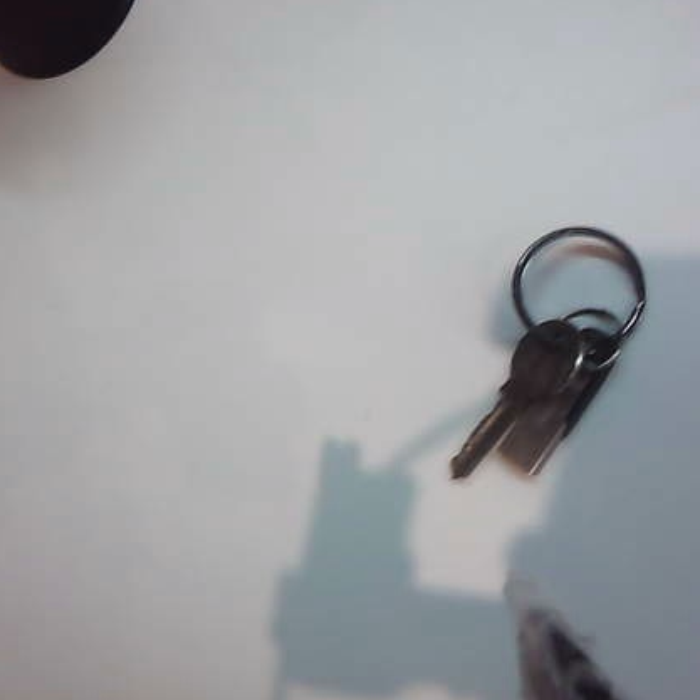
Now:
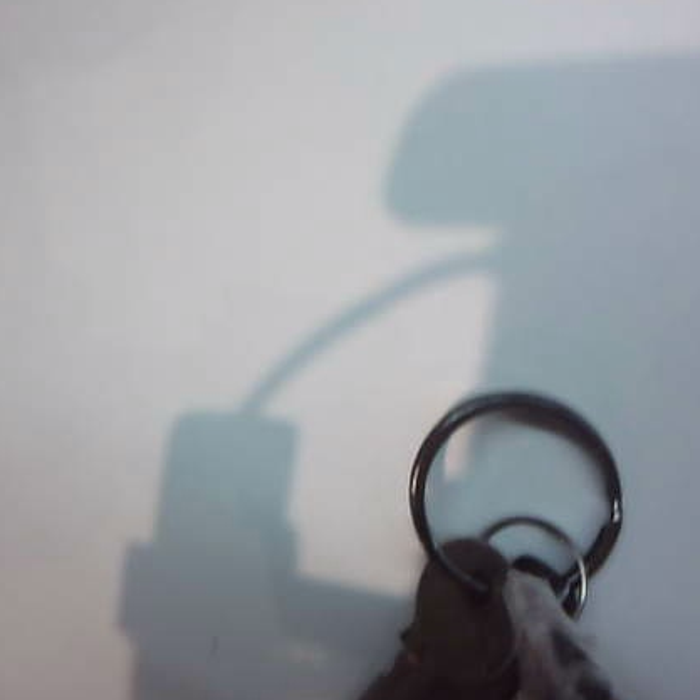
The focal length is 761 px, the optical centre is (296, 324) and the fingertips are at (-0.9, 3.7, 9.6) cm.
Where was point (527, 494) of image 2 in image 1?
[589, 295]
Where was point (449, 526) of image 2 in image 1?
[539, 311]
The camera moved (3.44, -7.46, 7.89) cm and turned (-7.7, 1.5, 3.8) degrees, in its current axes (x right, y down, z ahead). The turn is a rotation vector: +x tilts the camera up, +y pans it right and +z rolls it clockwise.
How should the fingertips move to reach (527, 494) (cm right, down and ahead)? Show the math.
Same point in image 1: (589, 295)
Lens distortion: small
With the camera's turn undone = (589, 295) rotated by (7.7, -1.5, -3.8) degrees = (565, 173)
Disparity in y = 173 - 494 = -321 px
Pixels from centre = 173 - 324 = -151 px
Depth = (focal length * move down - pixels from centre * move ahead) / disparity = (761 * (-7.46) - (-151) * 7.89) / (-321) = (-5677.06 - (-1191.39)) / (-321) = -4485.67 / (-321) = 14.0 cm
Right of the camera = (x - centre x) * depth / focal length = (527 - 296) * 14.0 / 761 = 4.2 cm
Down from the camera = (y - centre y) * depth / focal length = (494 - 324) * 14.0 / 761 = 3.1 cm
Offset = (right, down, depth) - fingertips = (4.2, 3.1, 14.0) - (-0.9, 3.7, 9.6) = (5.1, -0.6, 4.4) cm
Between the fingers? no
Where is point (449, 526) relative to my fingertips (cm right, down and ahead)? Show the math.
Same point in image 1: (539, 311)
Lens distortion: small
With the camera's turn undone = (539, 311) rotated by (7.7, -1.5, -3.8) degrees = (515, 193)
Disparity in y = 193 - 526 = -333 px
Pixels from centre = 193 - 324 = -131 px
Depth = (focal length * move down - pixels from centre * move ahead) / disparity = (761 * (-7.46) - (-131) * 7.89) / (-333) = (-5677.06 - (-1033.59)) / (-333) = -4643.47 / (-333) = 13.9 cm
Right of the camera = (x - centre x) * depth / focal length = (449 - 296) * 13.9 / 761 = 2.8 cm
Down from the camera = (y - centre y) * depth / focal length = (526 - 324) * 13.9 / 761 = 3.7 cm
Offset = (right, down, depth) - fingertips = (2.8, 3.7, 13.9) - (-0.9, 3.7, 9.6) = (3.7, 0.0, 4.3) cm
Between the fingers? no
